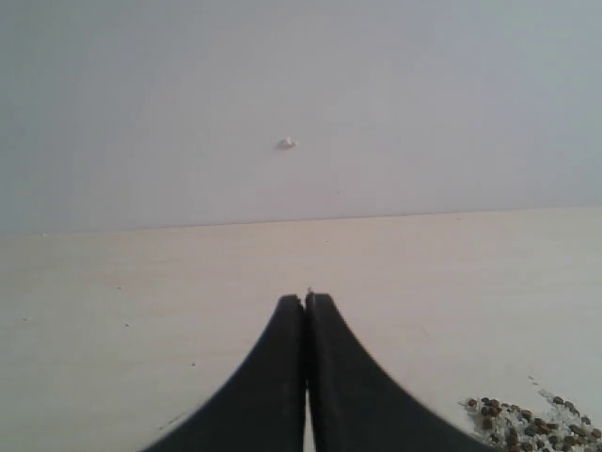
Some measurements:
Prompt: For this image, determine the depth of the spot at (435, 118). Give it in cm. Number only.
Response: 69.0

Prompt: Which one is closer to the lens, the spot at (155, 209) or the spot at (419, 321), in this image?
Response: spot at (419, 321)

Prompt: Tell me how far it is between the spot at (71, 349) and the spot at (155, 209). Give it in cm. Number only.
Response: 26.5

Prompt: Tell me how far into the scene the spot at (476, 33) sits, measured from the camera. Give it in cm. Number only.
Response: 64.5

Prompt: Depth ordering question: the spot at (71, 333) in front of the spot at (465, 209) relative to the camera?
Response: Yes

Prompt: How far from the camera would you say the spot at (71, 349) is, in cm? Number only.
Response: 43.4

